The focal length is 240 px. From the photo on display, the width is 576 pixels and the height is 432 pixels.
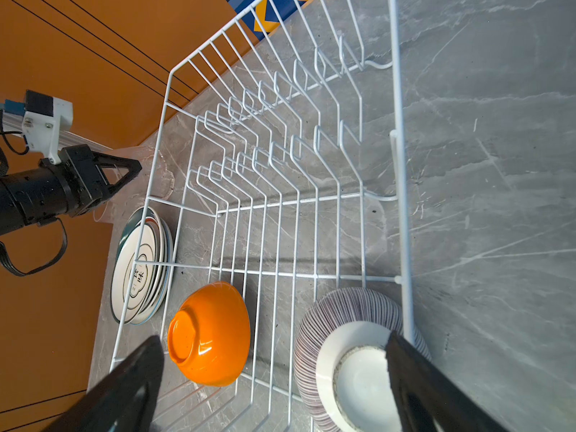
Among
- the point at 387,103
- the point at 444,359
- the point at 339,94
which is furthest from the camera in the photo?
the point at 339,94

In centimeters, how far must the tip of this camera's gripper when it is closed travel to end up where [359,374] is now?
9.8

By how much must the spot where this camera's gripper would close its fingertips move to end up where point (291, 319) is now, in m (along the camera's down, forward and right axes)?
(0.067, 0.197, 0.010)

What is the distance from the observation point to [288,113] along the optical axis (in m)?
0.366

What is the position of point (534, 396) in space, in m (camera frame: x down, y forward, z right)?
(0.114, 0.177, 0.166)

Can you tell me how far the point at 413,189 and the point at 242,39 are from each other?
44.2 centimetres

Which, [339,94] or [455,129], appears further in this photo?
[339,94]

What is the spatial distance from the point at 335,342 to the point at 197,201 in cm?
36.3

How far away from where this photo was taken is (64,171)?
27.7cm

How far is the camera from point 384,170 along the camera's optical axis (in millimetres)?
266

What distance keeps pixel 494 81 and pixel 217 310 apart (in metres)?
0.348

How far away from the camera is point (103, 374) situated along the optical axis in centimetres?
53.2

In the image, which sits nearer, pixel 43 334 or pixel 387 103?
pixel 387 103

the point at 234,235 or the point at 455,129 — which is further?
the point at 234,235

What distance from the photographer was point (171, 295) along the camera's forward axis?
1.455 ft

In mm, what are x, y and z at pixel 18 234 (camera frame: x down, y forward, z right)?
(43, 559, -664)

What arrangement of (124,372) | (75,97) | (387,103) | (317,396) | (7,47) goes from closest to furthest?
(124,372), (317,396), (387,103), (7,47), (75,97)

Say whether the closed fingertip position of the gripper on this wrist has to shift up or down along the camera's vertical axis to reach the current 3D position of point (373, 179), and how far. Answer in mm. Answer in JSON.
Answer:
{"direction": "up", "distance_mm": 86}

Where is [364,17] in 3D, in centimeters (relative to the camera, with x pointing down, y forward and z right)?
(-24.6, 32.0, 10.1)

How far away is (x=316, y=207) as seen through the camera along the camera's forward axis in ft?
0.983

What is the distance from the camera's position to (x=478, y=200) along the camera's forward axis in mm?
215

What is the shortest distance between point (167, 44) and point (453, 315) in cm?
61.1

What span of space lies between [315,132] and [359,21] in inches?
5.99

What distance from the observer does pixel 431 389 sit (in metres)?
0.072

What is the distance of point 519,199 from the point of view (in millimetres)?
201

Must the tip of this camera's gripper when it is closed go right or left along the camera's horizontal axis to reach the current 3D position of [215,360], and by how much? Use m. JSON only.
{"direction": "left", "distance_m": 0.073}

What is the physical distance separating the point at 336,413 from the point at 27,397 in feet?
2.525
